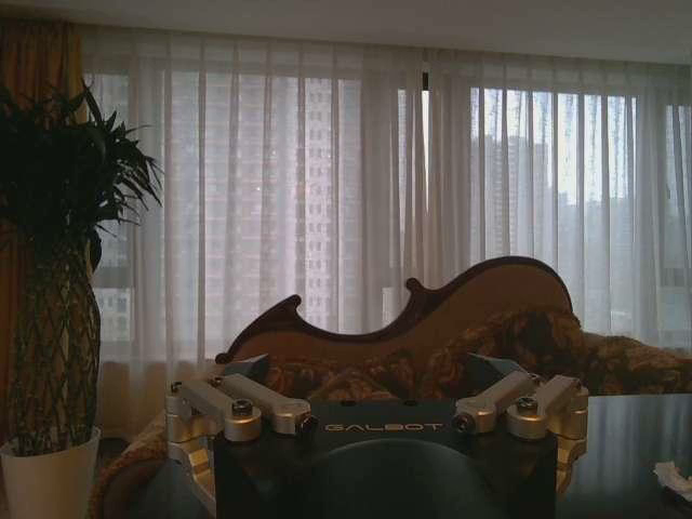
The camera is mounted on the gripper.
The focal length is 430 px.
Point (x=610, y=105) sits 284.1 cm from the camera.
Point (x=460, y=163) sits 270.8 cm from the camera.
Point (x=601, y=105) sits 283.2 cm from the camera.
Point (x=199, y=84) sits 248.5 cm from the camera.
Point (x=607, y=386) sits 160.5 cm from the camera.
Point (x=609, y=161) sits 283.3 cm from the camera.
